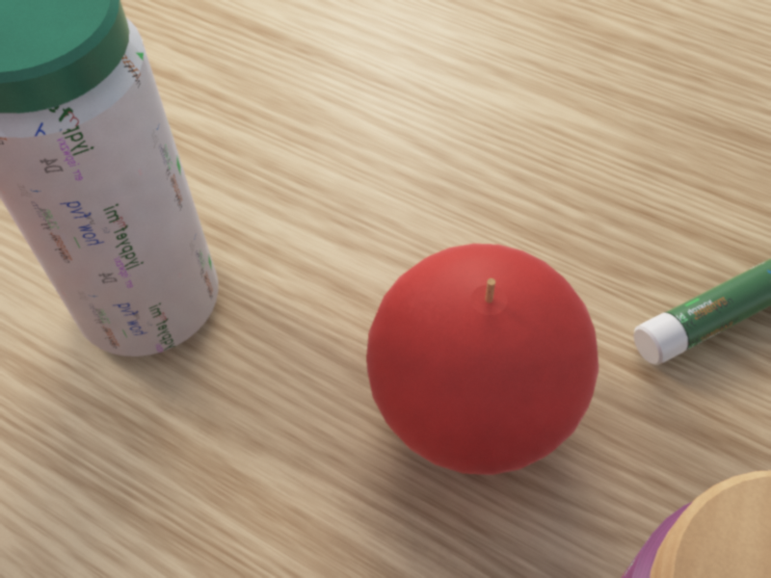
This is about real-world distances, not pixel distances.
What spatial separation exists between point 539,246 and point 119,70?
19.8cm

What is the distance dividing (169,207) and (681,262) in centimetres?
21.6

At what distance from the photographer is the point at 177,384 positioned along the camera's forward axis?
347mm

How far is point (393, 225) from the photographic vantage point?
0.389 metres

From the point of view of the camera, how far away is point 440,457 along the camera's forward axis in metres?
0.288

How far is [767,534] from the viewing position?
0.176 m

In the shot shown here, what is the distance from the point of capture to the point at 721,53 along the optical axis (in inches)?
17.60

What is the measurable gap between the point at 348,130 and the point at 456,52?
0.077 meters

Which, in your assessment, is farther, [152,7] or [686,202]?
[152,7]

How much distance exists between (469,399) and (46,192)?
0.472 ft

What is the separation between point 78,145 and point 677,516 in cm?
18.9

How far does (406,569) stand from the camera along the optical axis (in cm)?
30.4

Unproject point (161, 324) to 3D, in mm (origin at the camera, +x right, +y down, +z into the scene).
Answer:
(-86, 14, 334)

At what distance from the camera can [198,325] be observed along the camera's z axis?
1.154ft

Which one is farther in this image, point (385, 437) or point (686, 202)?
point (686, 202)

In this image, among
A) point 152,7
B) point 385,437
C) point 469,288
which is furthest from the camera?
point 152,7

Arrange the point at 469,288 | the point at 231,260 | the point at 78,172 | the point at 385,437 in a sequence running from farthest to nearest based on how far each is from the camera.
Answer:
the point at 231,260, the point at 385,437, the point at 469,288, the point at 78,172

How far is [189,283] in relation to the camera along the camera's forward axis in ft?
1.087

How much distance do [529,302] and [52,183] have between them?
0.151 meters

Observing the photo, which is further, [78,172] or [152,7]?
[152,7]

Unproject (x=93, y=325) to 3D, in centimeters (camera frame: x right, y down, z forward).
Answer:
(-11.1, 1.4, 33.2)

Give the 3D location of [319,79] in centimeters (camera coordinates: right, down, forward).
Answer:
(-3.4, -10.7, 44.3)

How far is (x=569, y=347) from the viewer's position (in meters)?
0.277
